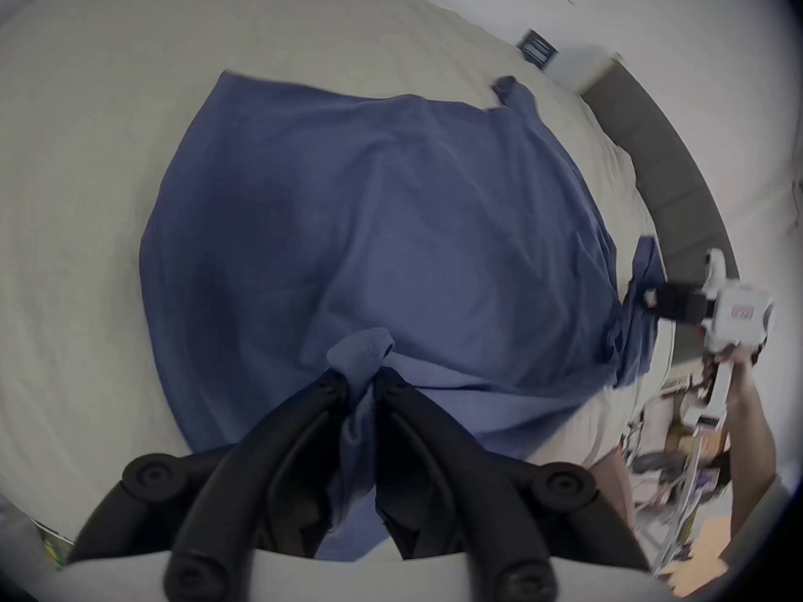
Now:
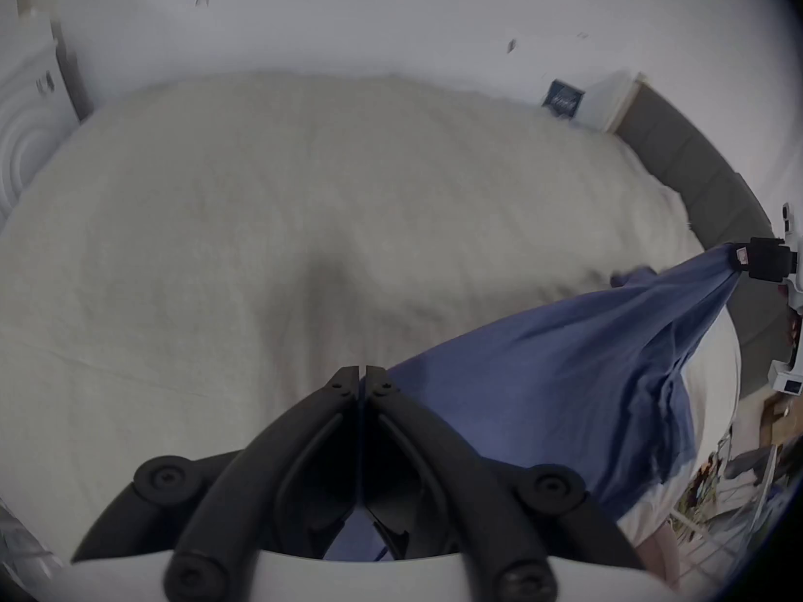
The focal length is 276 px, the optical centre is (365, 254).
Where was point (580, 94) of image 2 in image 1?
[553, 52]
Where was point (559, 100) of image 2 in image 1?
[532, 49]
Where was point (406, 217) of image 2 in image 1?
[374, 41]
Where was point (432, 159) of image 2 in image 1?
[404, 24]
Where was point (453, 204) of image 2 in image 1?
[419, 50]
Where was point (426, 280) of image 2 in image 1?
[387, 78]
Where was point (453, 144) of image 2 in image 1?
[425, 25]
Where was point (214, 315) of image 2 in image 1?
[167, 62]
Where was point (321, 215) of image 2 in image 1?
[294, 20]
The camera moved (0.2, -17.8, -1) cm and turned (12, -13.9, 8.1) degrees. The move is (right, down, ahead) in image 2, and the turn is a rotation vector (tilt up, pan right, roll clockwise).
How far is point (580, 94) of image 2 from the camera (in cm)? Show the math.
Match in image 1: (553, 52)
Lens distortion: too large to triangulate
Estimated depth ≈ 75.1 cm
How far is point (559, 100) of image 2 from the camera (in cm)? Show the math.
Match in image 1: (532, 49)
Lens distortion: too large to triangulate
Estimated depth ≈ 79.0 cm
